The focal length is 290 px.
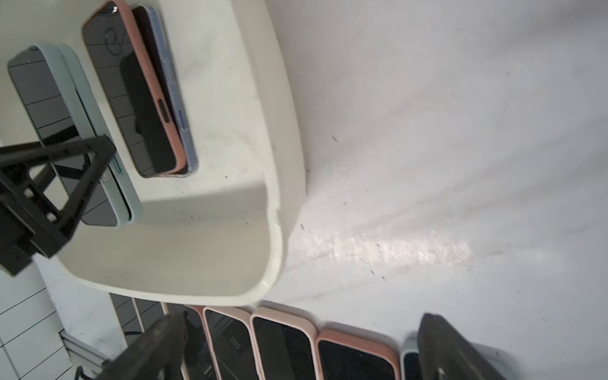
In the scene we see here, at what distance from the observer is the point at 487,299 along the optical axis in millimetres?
198

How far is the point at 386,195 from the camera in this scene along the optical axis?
8.13 inches

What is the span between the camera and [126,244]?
13.95 inches

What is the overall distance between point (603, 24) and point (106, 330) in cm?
73.1

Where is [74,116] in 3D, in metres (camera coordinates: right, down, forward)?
(-0.179, -0.054, 0.223)

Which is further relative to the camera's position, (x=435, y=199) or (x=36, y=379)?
(x=36, y=379)

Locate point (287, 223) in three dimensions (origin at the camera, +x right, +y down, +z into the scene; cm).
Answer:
(-0.9, 1.7, 16.4)

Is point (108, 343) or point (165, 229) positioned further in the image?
point (108, 343)

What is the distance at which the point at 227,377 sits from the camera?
14.81 inches

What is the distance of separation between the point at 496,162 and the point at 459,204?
0.032 meters

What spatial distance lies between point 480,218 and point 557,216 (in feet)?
0.121

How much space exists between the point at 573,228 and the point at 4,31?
0.491 meters

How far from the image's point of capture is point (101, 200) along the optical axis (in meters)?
0.248

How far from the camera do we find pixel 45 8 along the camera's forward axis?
0.287 m

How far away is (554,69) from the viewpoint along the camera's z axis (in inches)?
5.60

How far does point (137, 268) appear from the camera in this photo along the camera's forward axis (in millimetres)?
301

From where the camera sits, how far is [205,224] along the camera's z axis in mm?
312

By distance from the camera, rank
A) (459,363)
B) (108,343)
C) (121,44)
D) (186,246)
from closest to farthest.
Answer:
(459,363) < (121,44) < (186,246) < (108,343)

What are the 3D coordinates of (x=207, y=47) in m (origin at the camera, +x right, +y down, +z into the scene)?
(-0.081, -0.112, 0.236)

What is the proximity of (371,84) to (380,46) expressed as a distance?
0.071ft

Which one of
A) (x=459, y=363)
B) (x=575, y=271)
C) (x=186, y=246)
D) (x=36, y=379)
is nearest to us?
(x=459, y=363)

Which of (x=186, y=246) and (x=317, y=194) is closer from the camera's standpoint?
(x=317, y=194)
